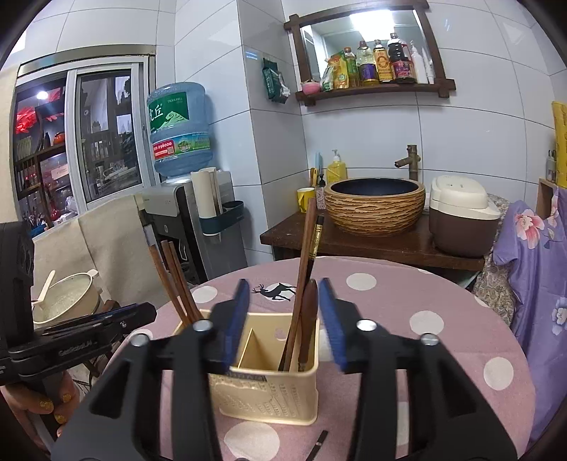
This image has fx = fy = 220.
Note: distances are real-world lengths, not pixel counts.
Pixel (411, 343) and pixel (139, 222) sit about 106.9 cm from each other.
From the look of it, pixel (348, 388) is 23.3 cm from the camera.
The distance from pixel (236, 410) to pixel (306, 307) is 17.6 cm.
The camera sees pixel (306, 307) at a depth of 18.2 cm.
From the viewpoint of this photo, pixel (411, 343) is 6.9 cm away.
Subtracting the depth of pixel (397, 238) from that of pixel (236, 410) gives -42.9 cm.
